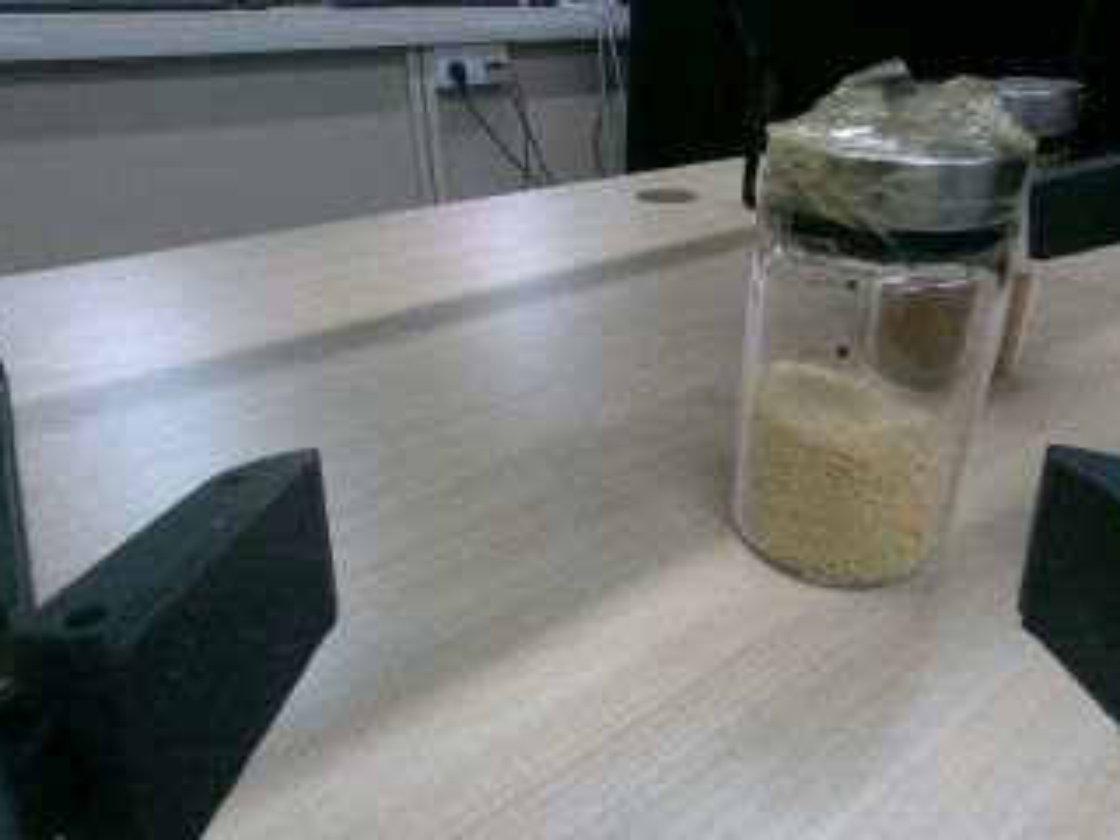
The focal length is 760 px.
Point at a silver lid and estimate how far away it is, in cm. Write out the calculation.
Location: (1041, 99)
Endpoints: (1041, 78), (1041, 138)
Apparent size = 138 − 78 = 60 px
Real size ≈ 1.9 cm
Distance = focal length × real size / apparent size = 760 × 1.9 / 60 = 24.1 cm
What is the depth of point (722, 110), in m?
1.534
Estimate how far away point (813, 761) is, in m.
0.151
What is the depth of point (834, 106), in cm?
16.3
